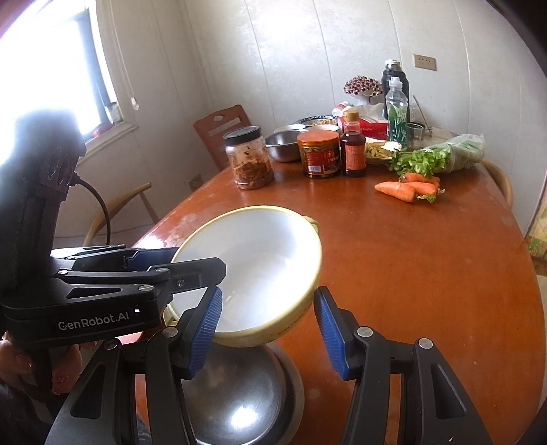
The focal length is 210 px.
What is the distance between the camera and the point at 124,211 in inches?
36.34

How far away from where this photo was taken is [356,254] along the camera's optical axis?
0.293 meters

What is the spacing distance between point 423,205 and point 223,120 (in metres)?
1.215

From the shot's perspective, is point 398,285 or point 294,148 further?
point 294,148

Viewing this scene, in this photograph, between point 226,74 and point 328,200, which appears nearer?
point 328,200

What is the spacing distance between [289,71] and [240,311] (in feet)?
4.191

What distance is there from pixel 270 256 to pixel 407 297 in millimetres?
189

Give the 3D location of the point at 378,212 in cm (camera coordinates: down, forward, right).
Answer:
(-1.9, 35.3, 18.9)

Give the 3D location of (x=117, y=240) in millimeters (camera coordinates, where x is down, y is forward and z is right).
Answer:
(84, 900, -819)

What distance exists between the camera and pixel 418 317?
0.191 meters

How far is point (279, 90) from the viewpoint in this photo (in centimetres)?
111.0

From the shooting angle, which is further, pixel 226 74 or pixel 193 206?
pixel 226 74

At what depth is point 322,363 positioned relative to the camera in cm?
18.3

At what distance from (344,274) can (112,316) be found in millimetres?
266

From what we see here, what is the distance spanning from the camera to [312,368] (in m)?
0.181

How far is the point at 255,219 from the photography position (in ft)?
0.582

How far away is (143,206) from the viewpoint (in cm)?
100.8
